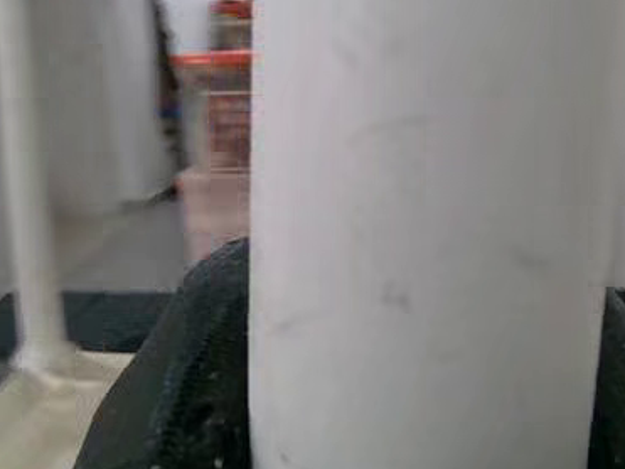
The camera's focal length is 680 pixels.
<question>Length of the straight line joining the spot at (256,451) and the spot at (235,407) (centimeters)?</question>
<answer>0.4 centimeters</answer>
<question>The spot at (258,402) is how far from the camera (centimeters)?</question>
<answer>6.3 centimeters</answer>
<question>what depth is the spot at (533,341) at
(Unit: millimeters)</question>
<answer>57 millimeters</answer>
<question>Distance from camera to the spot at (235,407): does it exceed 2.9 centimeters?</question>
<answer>Yes</answer>
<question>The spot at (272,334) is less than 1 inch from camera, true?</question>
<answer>No</answer>
